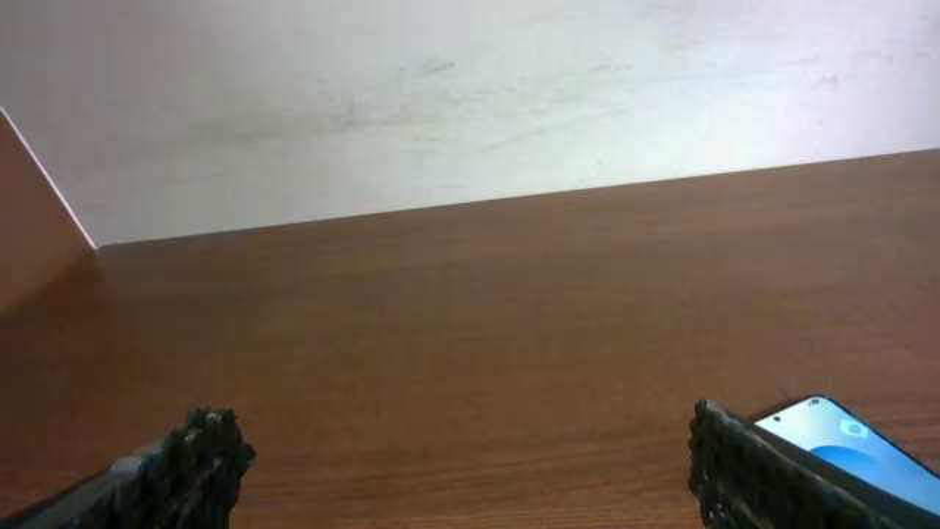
**quick check: the phone @ (814, 423) left or right of the tool tip**
The answer is right.

**Along the line the hand is pointing, how far ahead of the fingertips does the phone @ (814, 423) lie (mm)?**
Around 131 mm forward.

